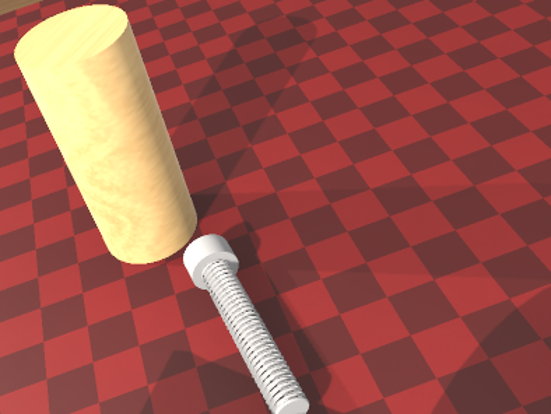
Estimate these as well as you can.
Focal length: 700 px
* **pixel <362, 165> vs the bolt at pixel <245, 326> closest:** the bolt at pixel <245, 326>
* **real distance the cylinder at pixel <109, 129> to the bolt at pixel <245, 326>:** 3 inches
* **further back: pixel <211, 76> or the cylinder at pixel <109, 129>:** pixel <211, 76>
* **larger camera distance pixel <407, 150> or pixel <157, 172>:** pixel <407, 150>
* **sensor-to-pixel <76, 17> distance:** 8 inches
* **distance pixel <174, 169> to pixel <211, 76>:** 4 inches
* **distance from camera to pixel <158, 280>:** 9 inches
